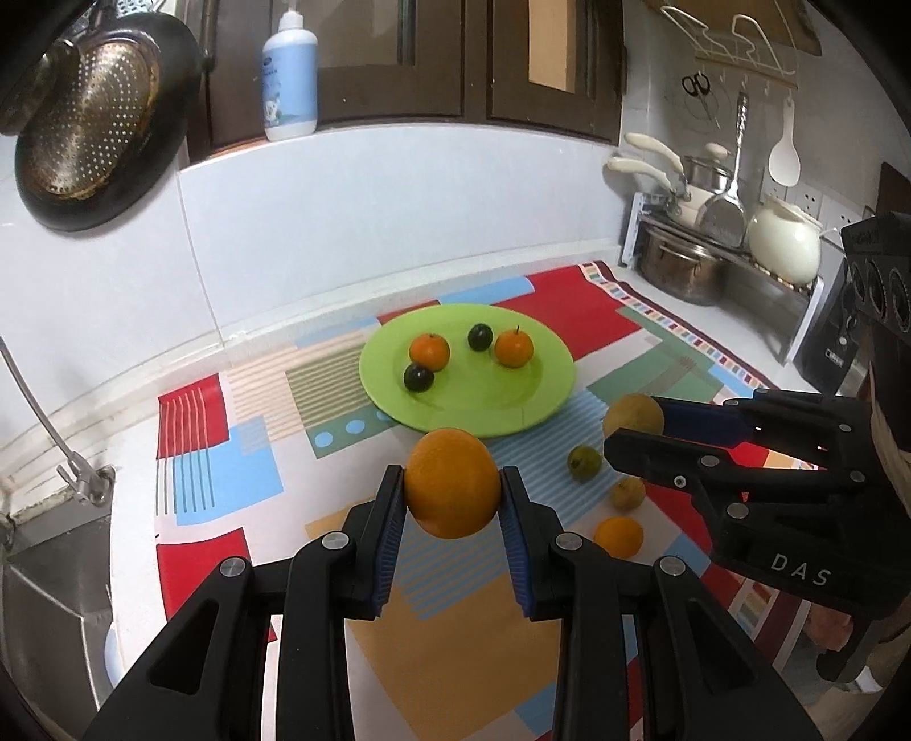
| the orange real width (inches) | 1.2 |
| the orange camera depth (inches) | 4.0 |
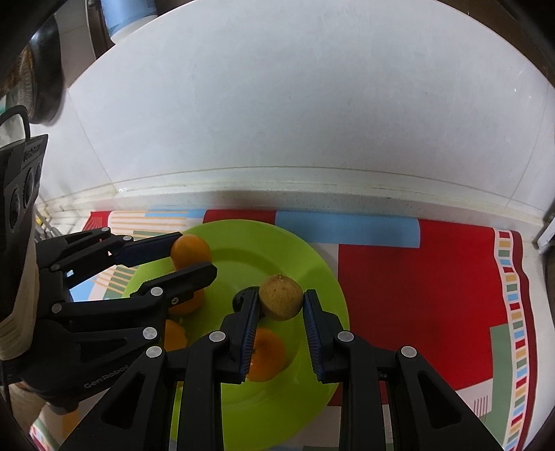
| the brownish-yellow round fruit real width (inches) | 1.0 |
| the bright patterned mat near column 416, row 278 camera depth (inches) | 6.8 |
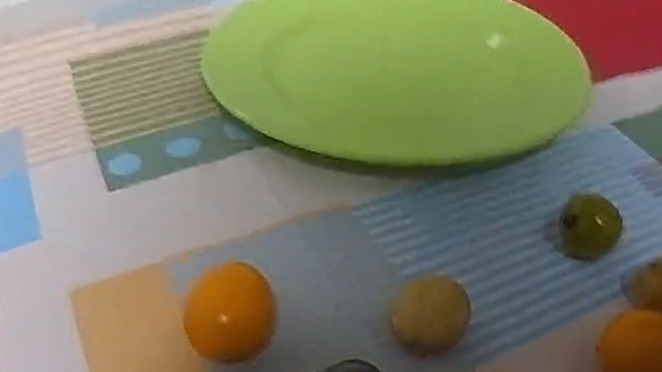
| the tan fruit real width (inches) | 1.1 |
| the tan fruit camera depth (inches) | 9.5 |
